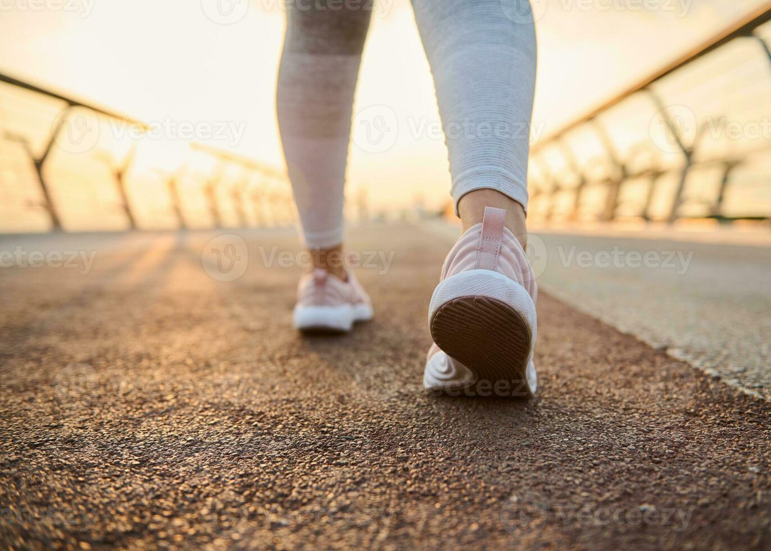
gripper opening for the sneaker white midsole at (495, 292) (cm)	10.1
width (the sneaker heel pull tab at (490, 238)) (cm)	1.8
the pink sneaker at (483, 315) span across (cm)	8.3
the pink sneaker at (483, 315) z distance from camera (cm)	38.1
